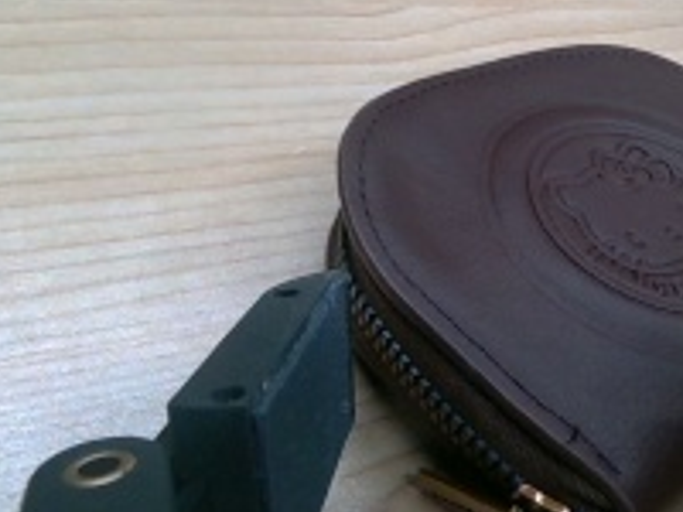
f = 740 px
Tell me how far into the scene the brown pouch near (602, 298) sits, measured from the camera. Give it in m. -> Roughly 0.114 m
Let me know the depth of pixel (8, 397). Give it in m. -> Roughly 0.126 m
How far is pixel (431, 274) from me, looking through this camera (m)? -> Roughly 0.112 m
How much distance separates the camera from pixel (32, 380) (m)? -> Roughly 0.128 m
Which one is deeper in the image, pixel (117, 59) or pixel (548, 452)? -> Pixel (117, 59)
